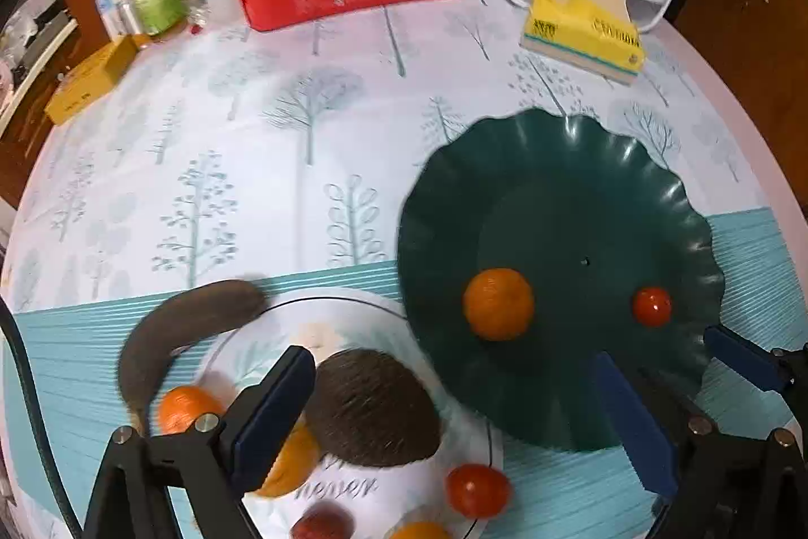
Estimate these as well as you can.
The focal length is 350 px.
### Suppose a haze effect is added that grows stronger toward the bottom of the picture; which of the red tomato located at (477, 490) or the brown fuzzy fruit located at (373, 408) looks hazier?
the red tomato

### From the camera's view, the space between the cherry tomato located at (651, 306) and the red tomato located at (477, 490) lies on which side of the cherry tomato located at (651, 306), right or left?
left

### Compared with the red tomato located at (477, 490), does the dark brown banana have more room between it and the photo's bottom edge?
yes

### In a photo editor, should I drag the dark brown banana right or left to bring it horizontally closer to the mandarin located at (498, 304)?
right

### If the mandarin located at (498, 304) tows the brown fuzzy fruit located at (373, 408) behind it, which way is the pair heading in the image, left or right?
right

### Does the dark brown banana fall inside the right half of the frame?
no

